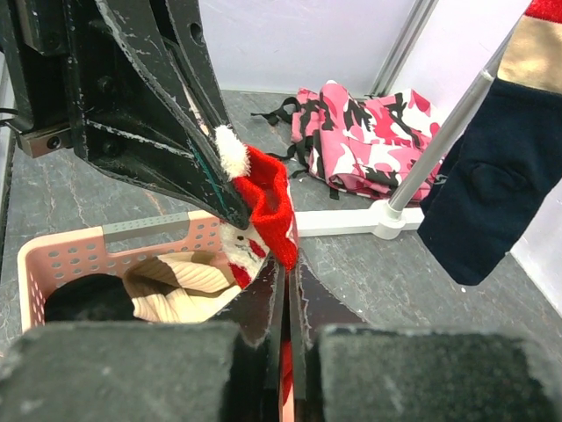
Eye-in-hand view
Of the pair the point at (106, 219) and the point at (291, 45), the one farther out is the point at (291, 45).
From the viewpoint of this photo, the point at (277, 48) is 0.764 metres away.
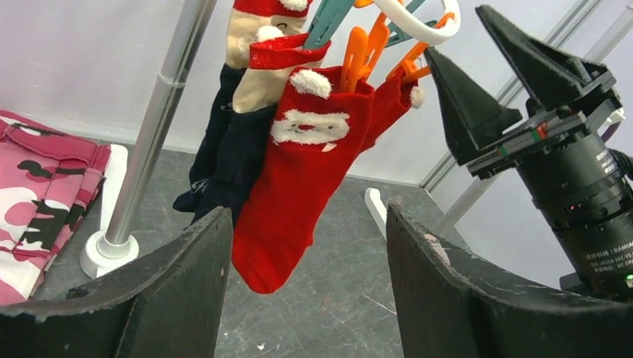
Of the pair the point at (617, 288) and the point at (8, 176), the one farther out is the point at (8, 176).
From the viewpoint of this photo, the point at (86, 178) is 0.496 metres away.
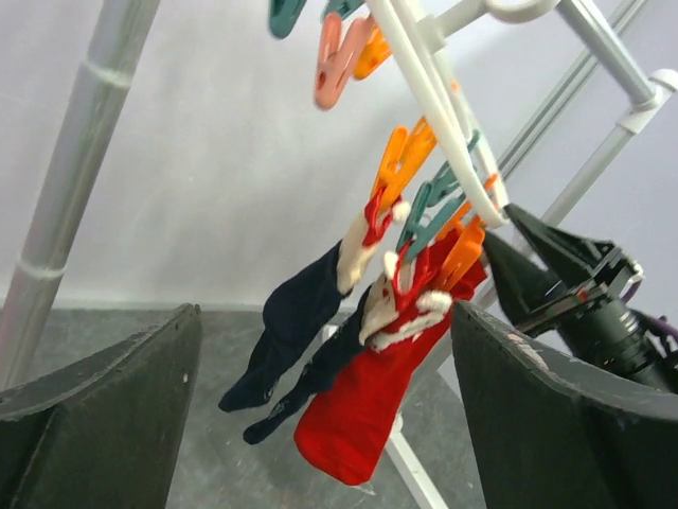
Of the pair the point at (18, 123) and the point at (86, 285), the one farther out is the point at (86, 285).
From the viewpoint of this photo, the point at (458, 458) is 0.745 metres away.
